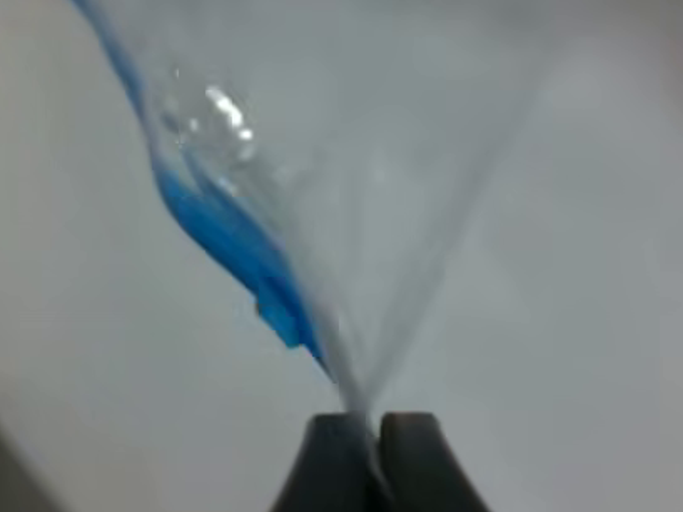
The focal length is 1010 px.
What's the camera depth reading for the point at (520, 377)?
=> 7.1 in
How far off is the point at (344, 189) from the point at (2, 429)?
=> 8.8 in
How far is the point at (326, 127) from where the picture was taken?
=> 7.9 in
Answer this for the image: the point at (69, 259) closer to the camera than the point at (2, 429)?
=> yes
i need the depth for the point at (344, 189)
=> 7.9 in
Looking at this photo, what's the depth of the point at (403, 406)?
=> 8.1 in
